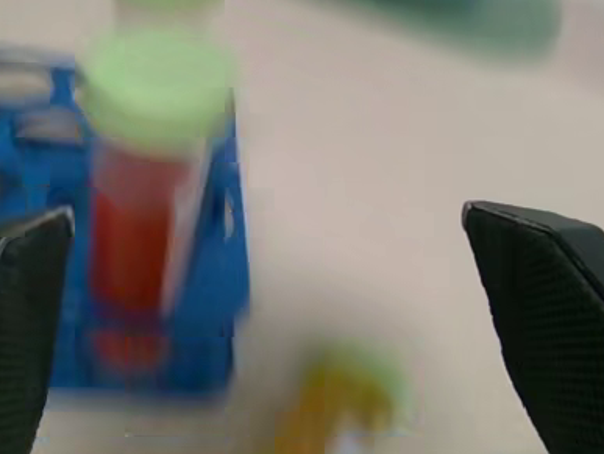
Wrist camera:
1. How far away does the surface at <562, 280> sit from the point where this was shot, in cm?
roughly 8.2 cm
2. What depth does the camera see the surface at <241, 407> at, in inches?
roughly 8.2 in
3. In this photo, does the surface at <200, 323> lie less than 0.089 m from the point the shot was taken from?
no
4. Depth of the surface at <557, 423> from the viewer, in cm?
roughly 8.4 cm
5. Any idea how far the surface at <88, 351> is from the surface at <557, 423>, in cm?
roughly 13.4 cm
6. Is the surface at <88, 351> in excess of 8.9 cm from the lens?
yes
